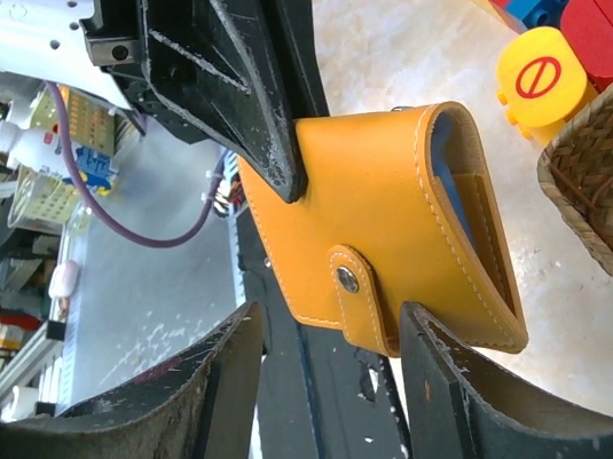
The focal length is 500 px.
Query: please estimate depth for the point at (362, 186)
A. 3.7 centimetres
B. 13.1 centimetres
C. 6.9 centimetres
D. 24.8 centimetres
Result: B.
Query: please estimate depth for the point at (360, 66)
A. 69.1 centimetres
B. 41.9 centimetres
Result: B.
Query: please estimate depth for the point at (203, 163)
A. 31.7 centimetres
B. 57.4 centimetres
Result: B.
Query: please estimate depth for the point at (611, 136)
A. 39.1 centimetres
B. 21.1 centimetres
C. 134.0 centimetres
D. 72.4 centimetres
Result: B.
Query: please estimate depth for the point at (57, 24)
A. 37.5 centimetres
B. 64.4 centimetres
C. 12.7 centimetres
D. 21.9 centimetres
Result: A.
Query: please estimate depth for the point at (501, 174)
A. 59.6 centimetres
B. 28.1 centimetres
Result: B.
